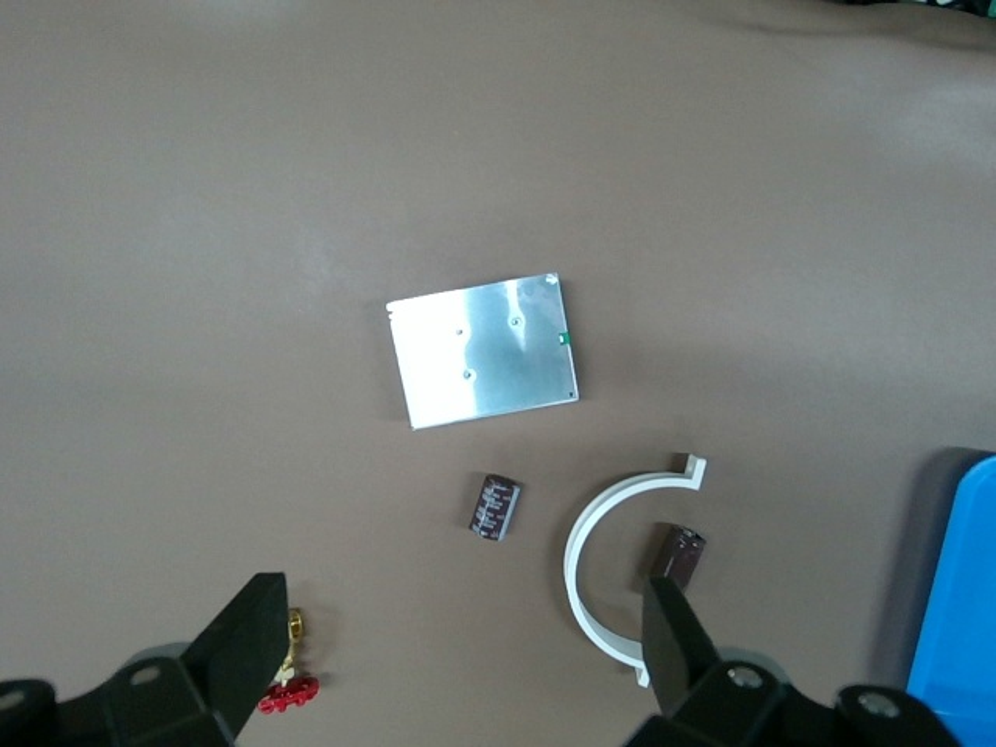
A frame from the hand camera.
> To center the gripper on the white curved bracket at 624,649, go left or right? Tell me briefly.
Looks like right.
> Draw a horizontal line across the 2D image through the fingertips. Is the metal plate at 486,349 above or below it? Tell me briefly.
In the 2D image, the metal plate at 486,349 is above the fingertips.
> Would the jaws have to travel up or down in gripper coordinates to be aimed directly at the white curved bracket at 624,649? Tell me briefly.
The gripper should go down.
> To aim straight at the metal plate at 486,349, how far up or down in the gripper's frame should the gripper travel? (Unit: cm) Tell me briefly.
Jog 6.0 cm up.
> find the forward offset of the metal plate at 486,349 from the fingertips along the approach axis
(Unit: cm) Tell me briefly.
30.0 cm.
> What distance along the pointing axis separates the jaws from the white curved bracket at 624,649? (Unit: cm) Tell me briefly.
Approx. 32.6 cm.
